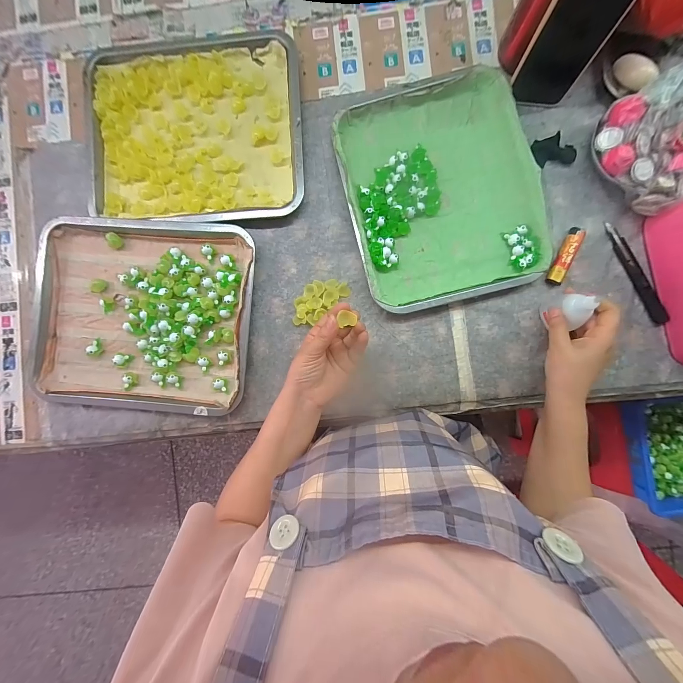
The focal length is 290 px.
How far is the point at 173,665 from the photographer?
175mm

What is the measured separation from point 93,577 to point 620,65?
1989mm

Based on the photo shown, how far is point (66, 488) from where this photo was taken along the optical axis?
119.5 centimetres

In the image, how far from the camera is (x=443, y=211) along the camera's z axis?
0.404 m

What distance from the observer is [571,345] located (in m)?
0.331

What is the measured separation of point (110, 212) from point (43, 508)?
1.485m

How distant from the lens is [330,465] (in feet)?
0.900

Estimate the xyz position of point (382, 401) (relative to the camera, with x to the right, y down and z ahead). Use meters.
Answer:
(0.056, 0.083, 0.401)

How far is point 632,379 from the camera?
0.386 m

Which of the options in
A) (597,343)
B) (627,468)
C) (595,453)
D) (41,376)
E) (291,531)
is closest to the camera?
(291,531)

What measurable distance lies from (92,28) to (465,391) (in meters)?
0.762

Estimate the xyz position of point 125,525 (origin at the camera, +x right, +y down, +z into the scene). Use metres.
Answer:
(-0.860, 0.731, 1.153)

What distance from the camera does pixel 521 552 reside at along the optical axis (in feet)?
0.651

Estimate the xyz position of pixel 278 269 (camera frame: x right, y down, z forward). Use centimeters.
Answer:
(-9.1, -10.4, 41.6)

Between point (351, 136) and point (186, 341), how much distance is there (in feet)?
1.205

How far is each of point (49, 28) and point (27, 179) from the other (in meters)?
0.229

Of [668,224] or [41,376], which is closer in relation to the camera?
[668,224]

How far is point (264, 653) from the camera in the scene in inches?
6.49

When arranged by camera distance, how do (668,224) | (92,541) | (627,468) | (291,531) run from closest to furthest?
(291,531), (668,224), (627,468), (92,541)

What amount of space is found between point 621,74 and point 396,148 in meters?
0.292

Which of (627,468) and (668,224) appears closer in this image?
(668,224)

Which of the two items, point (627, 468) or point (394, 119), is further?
point (627, 468)

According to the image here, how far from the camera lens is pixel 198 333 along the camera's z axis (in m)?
0.408
